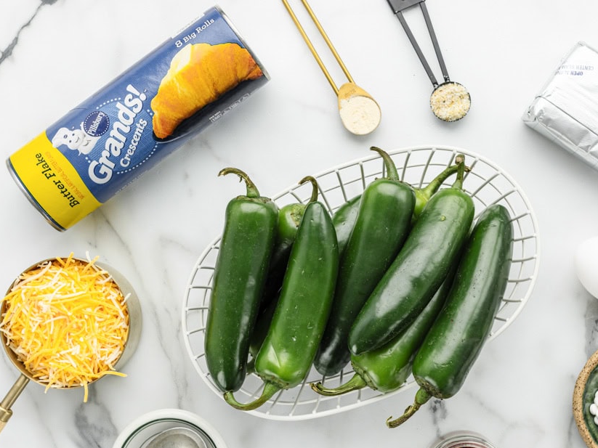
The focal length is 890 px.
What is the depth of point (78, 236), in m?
0.70
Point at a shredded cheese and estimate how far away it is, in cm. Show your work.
Location: (66, 322)
Edges: (43, 263), (87, 397)
Size in the image = √((87 - 43)² + (397 - 263)²) = 141 px
Actual size ≈ 10.1 cm
Depth = focal length × actual size / size in the image = 890 × 10.1 / 141 = 63.8 cm
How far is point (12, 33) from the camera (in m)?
0.70
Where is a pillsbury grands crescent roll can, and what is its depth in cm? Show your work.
Location: (138, 118)
Edges: (27, 197), (245, 43)
Size in the image = √((245 - 27)² + (197 - 43)²) = 267 px
Actual size ≈ 19.0 cm
Depth = focal length × actual size / size in the image = 890 × 19.0 / 267 = 63.3 cm
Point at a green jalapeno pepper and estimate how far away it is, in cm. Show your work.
Location: (299, 306)
Edges: (256, 407), (318, 186)
Size in the image = √((318 - 256)² + (407 - 186)²) = 230 px
Actual size ≈ 15.0 cm
Depth = focal length × actual size / size in the image = 890 × 15.0 / 230 = 58.0 cm
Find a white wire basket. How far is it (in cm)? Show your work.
Location: (334, 197)
Edges: (200, 375), (514, 182)
Size in the image = √((514 - 200)² + (375 - 182)²) = 369 px
Actual size ≈ 28.3 cm
Depth = focal length × actual size / size in the image = 890 × 28.3 / 369 = 68.3 cm
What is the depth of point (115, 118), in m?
0.64
